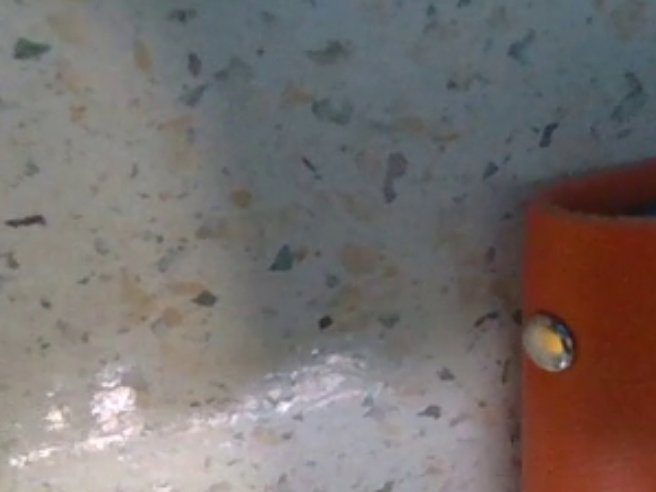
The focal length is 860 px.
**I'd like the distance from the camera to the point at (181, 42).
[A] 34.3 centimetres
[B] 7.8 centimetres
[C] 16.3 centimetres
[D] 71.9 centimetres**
B

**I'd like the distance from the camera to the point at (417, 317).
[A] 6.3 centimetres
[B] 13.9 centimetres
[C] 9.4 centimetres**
C

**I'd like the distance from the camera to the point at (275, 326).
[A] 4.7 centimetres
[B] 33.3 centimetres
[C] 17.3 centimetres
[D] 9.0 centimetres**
D

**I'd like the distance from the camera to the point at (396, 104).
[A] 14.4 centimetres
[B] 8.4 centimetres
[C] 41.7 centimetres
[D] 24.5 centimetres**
B

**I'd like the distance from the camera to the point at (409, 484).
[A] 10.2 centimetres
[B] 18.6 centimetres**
A

